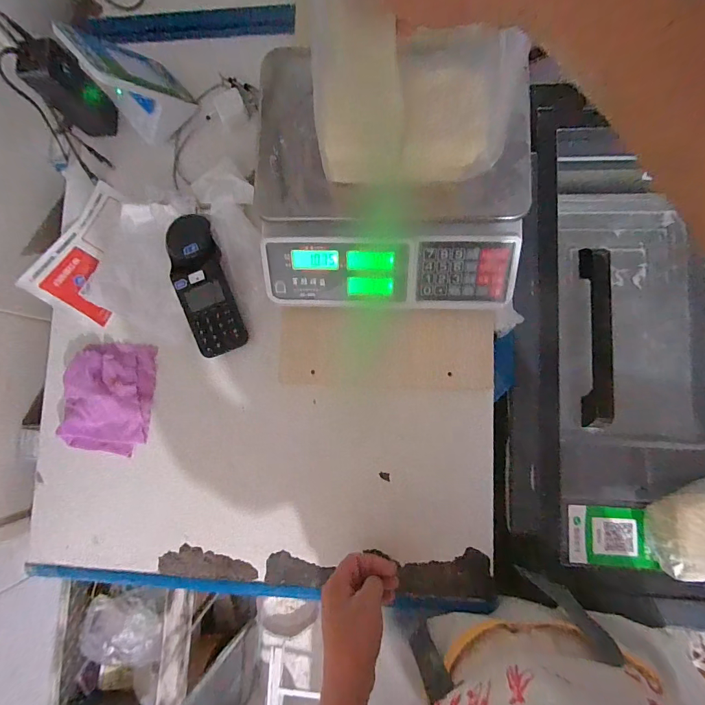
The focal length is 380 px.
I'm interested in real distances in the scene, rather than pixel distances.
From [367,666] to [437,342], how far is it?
1.227 feet

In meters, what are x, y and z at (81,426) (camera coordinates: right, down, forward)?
(-0.403, 0.109, 0.569)

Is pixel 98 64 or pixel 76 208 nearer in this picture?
pixel 98 64

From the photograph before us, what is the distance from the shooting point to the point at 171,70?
0.67 metres

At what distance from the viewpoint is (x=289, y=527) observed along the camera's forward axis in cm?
54.3

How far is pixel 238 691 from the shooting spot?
121.2cm

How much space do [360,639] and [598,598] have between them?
361 millimetres

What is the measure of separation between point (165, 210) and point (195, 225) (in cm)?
5.5

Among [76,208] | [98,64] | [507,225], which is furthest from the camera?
[76,208]

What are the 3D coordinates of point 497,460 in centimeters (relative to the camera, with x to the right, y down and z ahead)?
(21.9, 16.2, 57.6)

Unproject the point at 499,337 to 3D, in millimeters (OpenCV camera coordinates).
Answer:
(219, -22, 571)

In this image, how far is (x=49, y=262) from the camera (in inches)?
23.58

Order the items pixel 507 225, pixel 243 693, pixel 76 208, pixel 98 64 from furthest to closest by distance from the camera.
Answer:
pixel 243 693
pixel 76 208
pixel 98 64
pixel 507 225

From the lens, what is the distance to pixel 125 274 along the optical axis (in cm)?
59.2

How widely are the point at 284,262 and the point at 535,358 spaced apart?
0.39 meters

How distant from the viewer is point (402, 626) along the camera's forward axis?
501 millimetres

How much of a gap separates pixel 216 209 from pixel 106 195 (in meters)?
0.21

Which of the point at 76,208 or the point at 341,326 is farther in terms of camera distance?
the point at 76,208

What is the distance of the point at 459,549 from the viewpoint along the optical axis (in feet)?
1.73

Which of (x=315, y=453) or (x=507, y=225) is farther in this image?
(x=315, y=453)

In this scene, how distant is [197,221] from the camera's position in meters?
0.58

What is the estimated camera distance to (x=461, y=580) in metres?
0.52

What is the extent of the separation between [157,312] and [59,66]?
354 millimetres
